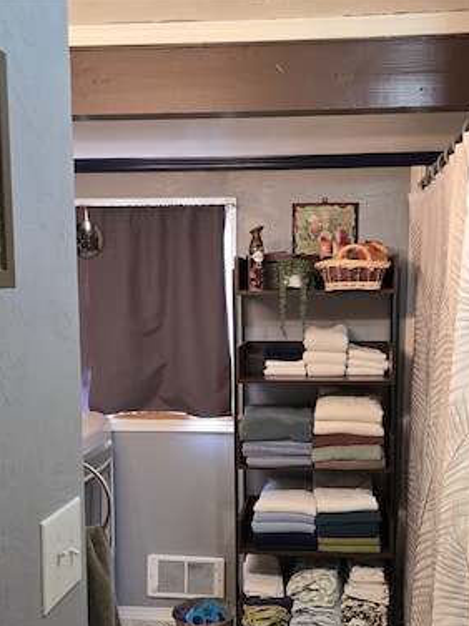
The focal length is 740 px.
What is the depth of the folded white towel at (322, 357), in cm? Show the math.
Opposite edges: (302, 357), (347, 358)
True size ≈ 17.8 cm
Size in pixels = √((347 − 302)² + (358 − 357)²) = 45 px
Depth = focal length × true size / size in pixels = 740 × 17.8 / 45 = 292.7 cm
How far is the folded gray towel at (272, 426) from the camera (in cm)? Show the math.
Opposite edges: (239, 423), (312, 424)
True size ≈ 29.6 cm
Size in pixels = √((312 − 239)² + (424 − 423)²) = 73 px
Depth = focal length × true size / size in pixels = 740 × 29.6 / 73 = 300.1 cm
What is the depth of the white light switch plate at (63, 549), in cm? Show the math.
Opposite edges: (79, 497), (44, 616)
True size ≈ 16.2 cm
Size in pixels = √((79 − 44)² + (616 − 497)²) = 124 px
Depth = focal length × true size / size in pixels = 740 × 16.2 / 124 = 96.7 cm
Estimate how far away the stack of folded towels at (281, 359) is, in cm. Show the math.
Opposite edges: (263, 363), (304, 363)
True size ≈ 16.6 cm
Size in pixels = 304 − 263 = 41 px
Depth = focal length × true size / size in pixels = 740 × 16.6 / 41 = 299.6 cm
